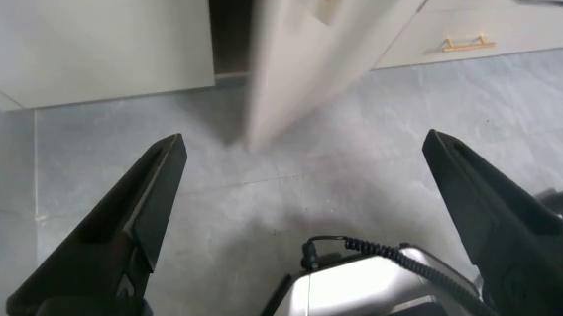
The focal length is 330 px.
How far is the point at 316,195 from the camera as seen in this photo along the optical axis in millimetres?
805

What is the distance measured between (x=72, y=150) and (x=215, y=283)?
433 millimetres

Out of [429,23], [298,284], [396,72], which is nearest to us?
[298,284]

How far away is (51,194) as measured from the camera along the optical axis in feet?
2.284

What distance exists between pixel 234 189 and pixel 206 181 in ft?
0.220

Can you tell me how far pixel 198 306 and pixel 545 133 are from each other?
1.071m

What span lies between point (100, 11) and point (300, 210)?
56.3cm

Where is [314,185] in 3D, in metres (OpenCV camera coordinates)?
(0.083, 0.068, 0.807)

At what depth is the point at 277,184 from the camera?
0.790 meters

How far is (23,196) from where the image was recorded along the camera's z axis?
65.4 cm

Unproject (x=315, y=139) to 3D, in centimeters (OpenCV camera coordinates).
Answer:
(8.7, -4.8, 82.0)

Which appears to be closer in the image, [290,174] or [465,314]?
[465,314]

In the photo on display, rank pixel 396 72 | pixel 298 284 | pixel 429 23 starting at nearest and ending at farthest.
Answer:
pixel 298 284
pixel 429 23
pixel 396 72

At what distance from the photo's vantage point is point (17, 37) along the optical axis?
0.461 metres

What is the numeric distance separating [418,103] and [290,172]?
15.95 inches

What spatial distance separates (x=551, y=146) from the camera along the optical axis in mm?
957

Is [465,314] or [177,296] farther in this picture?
[177,296]

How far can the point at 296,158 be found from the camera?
2.645 feet

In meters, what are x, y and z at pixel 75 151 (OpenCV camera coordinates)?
(-0.454, -0.016, 0.717)

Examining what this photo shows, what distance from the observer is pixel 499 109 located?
0.924m

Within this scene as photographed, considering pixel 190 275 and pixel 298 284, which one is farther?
pixel 190 275

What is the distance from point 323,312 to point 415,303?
0.162 meters

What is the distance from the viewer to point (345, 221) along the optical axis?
810mm
